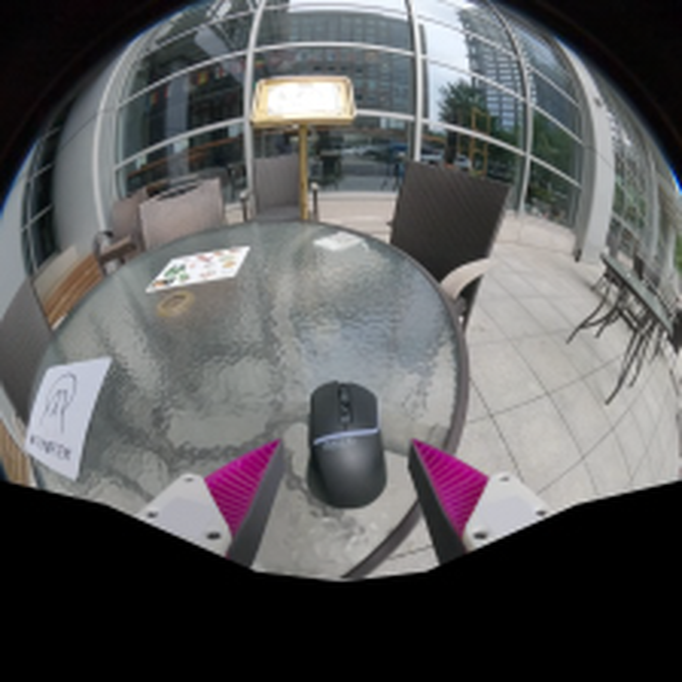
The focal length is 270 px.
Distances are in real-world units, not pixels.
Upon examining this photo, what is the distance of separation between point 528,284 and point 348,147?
244.2 centimetres

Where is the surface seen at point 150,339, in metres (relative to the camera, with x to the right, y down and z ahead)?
(-0.289, -0.001, 0.327)

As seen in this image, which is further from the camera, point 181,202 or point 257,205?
point 257,205

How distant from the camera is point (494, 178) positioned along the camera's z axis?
2.614 metres

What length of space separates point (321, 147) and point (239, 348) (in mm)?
3054

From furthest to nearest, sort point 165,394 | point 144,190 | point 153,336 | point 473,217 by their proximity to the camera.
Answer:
point 144,190 → point 473,217 → point 153,336 → point 165,394

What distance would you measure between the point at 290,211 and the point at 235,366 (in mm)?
2152

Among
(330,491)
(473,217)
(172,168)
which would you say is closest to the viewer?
(330,491)

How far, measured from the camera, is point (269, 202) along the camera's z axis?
87.27 inches

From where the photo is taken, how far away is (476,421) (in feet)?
3.529

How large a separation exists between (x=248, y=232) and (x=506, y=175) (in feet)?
12.249

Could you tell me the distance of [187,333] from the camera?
1.105 feet

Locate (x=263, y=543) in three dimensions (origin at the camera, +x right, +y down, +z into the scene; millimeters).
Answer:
(-60, 157, 153)

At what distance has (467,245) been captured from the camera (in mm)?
947

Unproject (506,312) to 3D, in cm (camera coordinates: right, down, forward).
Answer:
(126.7, -21.5, 175.2)

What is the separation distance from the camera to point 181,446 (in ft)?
0.690

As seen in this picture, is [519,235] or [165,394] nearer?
[165,394]

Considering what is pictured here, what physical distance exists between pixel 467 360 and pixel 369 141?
122.28 inches

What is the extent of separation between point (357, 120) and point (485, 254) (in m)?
2.538

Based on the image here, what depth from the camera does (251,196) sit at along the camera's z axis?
2.209 metres

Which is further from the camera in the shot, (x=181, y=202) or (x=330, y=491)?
(x=181, y=202)

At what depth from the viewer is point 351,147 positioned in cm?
244.8

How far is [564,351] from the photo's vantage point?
141.4cm
